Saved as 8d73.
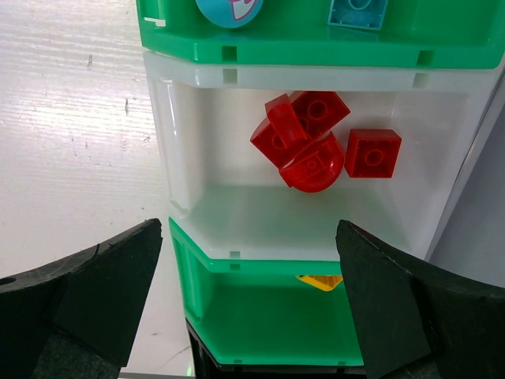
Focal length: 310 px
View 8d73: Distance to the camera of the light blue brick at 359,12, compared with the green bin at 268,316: closer.
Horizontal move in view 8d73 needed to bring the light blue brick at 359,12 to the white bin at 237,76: left.
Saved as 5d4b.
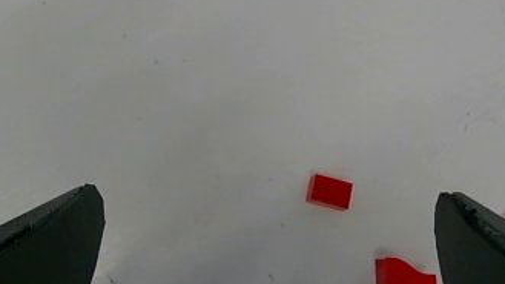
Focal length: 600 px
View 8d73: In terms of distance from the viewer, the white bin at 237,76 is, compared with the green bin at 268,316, closer.
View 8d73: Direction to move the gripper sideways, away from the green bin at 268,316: left.
